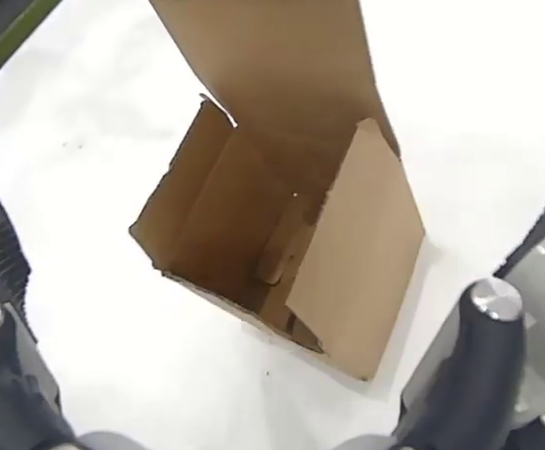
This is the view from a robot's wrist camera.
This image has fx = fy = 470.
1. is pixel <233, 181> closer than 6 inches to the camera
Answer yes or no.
no
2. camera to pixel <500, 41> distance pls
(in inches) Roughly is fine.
11 inches
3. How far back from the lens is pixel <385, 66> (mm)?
308 millimetres
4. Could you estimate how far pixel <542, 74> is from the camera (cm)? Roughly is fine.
26 centimetres
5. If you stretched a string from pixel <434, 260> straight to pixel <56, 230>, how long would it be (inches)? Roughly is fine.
11 inches
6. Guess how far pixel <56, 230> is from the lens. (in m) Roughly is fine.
0.38 metres
